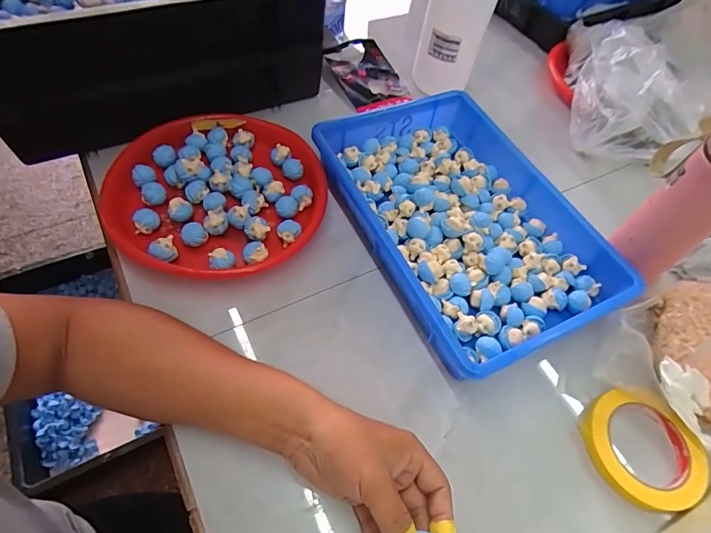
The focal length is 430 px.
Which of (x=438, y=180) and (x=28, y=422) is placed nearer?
(x=438, y=180)

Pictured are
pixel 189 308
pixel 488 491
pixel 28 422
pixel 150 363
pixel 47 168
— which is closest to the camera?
pixel 150 363

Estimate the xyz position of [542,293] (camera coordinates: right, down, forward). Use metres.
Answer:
(0.216, 0.031, 0.493)

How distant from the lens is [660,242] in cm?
44.8

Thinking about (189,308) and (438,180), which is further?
(438,180)

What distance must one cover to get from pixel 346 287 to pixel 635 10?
0.817 metres

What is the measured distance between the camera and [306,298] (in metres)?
0.482

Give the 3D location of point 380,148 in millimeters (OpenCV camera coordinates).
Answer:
(34, -164, 594)

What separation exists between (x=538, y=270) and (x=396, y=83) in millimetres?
381

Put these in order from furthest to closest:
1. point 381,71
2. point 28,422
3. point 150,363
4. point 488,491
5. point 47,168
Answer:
point 47,168 → point 28,422 → point 381,71 → point 488,491 → point 150,363

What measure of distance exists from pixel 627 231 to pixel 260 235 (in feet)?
1.335

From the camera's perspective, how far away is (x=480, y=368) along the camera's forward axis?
394 millimetres

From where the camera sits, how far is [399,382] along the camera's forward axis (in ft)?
1.436

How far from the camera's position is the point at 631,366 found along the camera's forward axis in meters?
0.431

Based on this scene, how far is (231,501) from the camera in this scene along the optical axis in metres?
0.370

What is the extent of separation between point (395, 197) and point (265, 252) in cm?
17.7

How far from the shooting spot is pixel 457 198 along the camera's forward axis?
21.90 inches

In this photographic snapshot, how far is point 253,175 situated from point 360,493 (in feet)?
1.260

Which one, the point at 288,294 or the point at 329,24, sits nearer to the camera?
the point at 288,294

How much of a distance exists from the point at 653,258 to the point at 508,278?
0.488 ft

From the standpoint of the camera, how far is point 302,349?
0.449 m

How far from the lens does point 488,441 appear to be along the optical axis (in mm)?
423

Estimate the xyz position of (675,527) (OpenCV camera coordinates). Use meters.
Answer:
(0.280, 0.228, 0.375)
